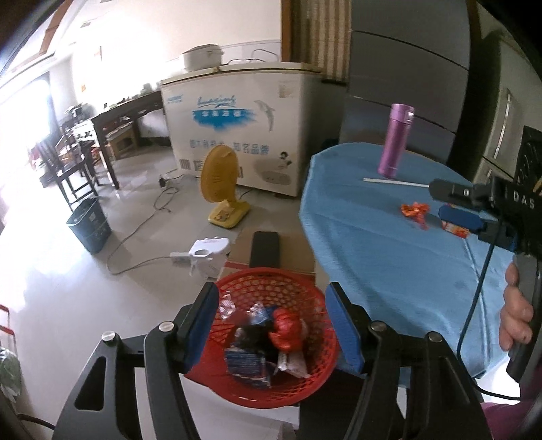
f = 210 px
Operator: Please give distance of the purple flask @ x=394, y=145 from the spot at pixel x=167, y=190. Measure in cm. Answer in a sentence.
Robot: Measured point to point, the purple flask @ x=394, y=145 and the spot at pixel x=167, y=190 are 163.2 cm apart.
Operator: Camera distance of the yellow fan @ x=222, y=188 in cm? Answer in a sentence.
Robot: The estimated depth of the yellow fan @ x=222, y=188 from the camera is 114.2 cm.
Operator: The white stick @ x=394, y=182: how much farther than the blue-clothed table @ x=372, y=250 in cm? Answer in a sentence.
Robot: Behind the blue-clothed table @ x=372, y=250, at a greater camera distance, sits the white stick @ x=394, y=182, by 16.7 cm.
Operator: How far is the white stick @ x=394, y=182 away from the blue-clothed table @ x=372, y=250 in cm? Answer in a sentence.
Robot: Between the white stick @ x=394, y=182 and the blue-clothed table @ x=372, y=250, the distance is 29.3 cm.
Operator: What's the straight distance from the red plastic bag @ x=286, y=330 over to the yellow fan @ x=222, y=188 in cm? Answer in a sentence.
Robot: The real-world distance between the red plastic bag @ x=286, y=330 and the yellow fan @ x=222, y=188 is approximately 97.5 cm.
